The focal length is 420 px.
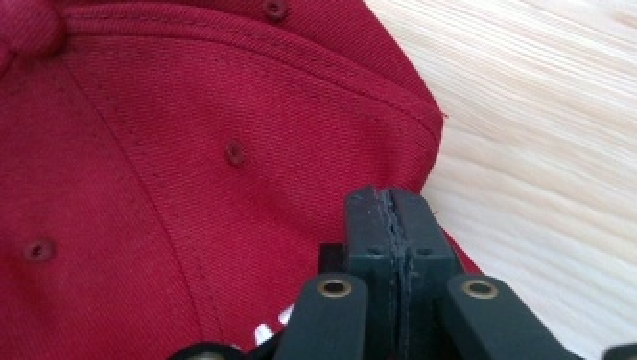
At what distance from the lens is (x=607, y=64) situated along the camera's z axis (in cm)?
17.4

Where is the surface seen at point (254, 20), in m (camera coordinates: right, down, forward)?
(-0.017, -0.043, 0.114)

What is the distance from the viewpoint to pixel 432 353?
7.6 centimetres

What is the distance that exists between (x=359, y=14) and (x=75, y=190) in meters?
0.092

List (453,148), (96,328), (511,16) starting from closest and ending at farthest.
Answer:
(96,328)
(453,148)
(511,16)

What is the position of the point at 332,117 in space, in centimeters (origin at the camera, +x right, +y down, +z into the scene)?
(0.4, -1.7, 11.3)

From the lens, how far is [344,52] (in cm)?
11.8

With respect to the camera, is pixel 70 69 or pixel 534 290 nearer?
pixel 70 69

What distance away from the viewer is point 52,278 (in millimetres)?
107

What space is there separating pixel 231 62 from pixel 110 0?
0.033 m

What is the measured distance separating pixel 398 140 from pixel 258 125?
38 mm

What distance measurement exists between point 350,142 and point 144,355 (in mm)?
72

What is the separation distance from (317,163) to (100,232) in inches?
2.40

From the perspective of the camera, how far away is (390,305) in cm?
7.7

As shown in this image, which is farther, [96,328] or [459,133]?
[459,133]

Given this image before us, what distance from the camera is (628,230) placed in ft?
0.445

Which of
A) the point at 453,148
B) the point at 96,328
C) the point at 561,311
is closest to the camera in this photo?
the point at 96,328

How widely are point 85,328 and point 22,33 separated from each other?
7.1 cm

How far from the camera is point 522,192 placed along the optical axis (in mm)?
150

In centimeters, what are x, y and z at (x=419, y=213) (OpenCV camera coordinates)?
(2.2, 0.7, 9.1)

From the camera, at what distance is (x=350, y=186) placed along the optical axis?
11.3 centimetres

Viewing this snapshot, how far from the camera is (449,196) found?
155mm
